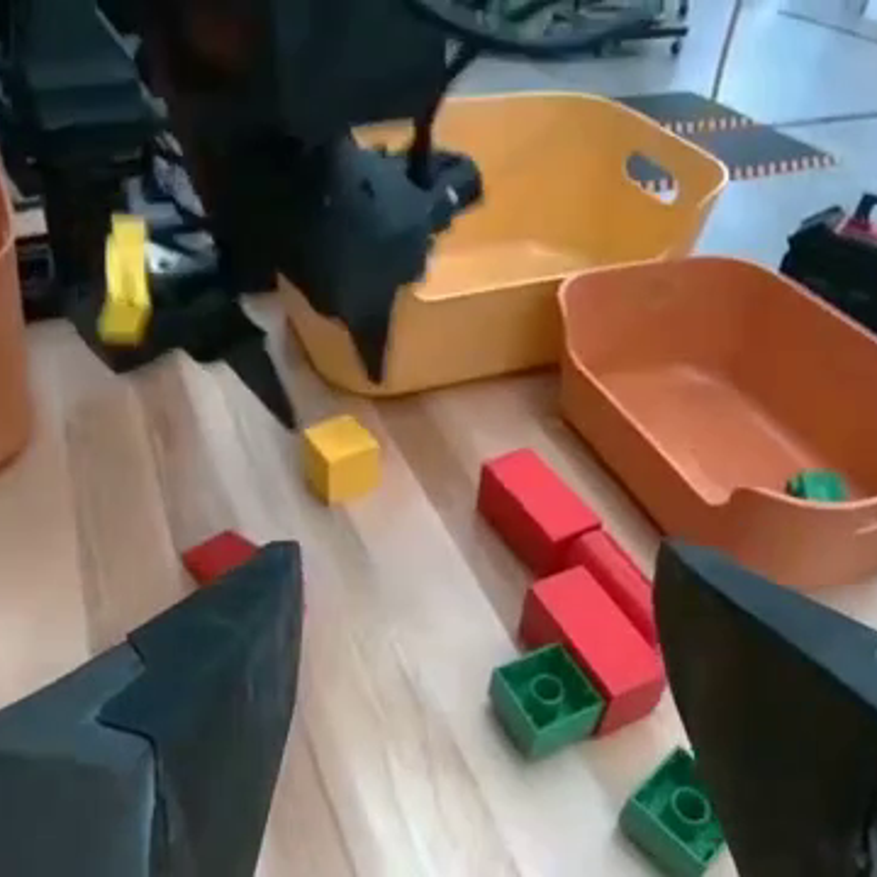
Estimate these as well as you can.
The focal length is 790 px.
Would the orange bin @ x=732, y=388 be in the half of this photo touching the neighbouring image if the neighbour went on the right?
yes

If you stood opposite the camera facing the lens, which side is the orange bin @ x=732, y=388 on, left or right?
left

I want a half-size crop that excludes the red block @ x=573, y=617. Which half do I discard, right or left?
right

